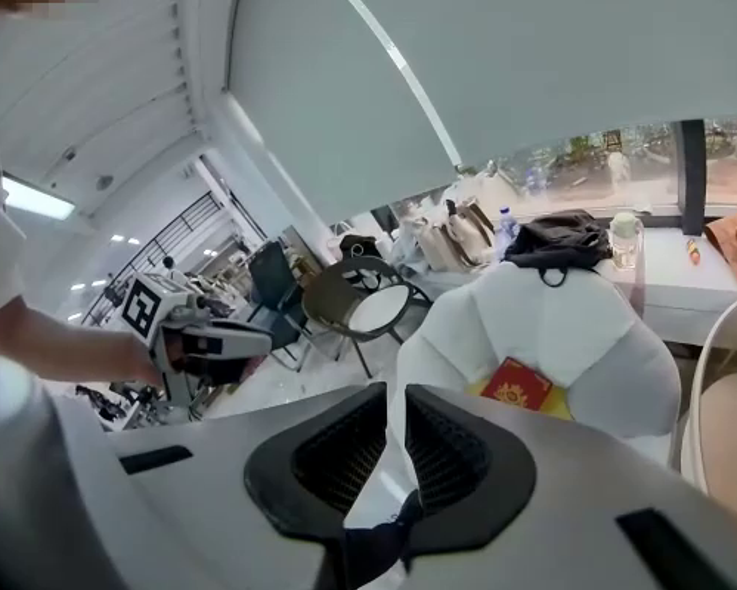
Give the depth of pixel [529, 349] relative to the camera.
0.578 metres
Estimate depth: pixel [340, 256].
2.000 metres
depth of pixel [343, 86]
0.823 metres
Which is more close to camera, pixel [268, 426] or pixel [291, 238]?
pixel [268, 426]
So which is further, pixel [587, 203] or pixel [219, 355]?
pixel [587, 203]
